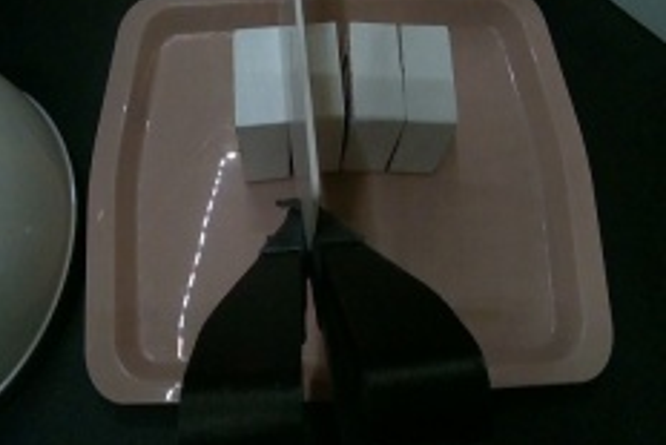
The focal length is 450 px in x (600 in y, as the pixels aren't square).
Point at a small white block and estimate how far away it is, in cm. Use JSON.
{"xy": [429, 93], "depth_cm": 17.4}
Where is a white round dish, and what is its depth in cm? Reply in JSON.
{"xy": [4, 196], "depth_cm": 16.3}
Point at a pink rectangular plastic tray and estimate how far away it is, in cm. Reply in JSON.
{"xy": [506, 228], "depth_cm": 19.9}
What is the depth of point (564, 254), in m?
0.190
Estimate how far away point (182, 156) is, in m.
0.207
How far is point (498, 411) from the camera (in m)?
0.181
